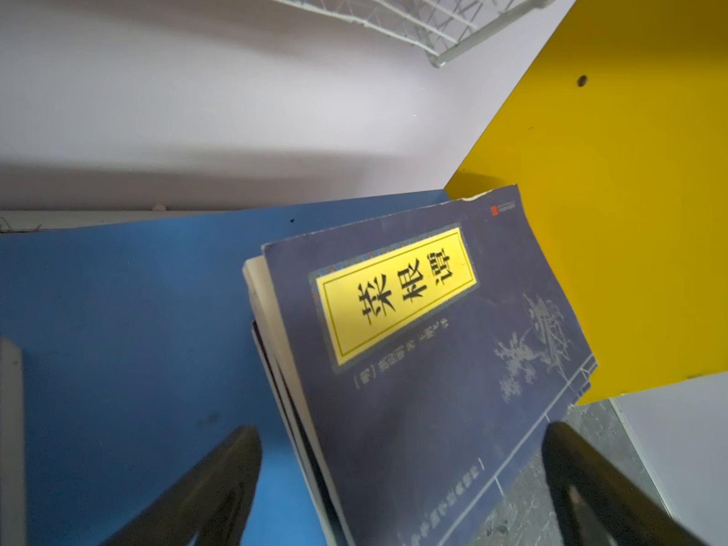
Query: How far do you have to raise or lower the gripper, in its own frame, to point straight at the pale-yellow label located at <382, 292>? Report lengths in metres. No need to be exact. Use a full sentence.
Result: In gripper coordinates, the vertical correction needed to align with the pale-yellow label located at <382, 292> is 0.02 metres up.
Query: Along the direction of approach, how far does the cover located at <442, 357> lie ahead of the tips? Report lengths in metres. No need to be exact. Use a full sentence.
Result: Projected onto the approach axis, the distance from the fingertips to the cover located at <442, 357> comes to 0.04 metres.
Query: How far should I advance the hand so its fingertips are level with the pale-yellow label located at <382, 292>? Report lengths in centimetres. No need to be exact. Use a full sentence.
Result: The fingertips would draw level with the pale-yellow label located at <382, 292> after a forward move of 5 centimetres.
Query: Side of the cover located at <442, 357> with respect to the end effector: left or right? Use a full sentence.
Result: Aligning the TCP with the cover located at <442, 357> requires a shift to the right.
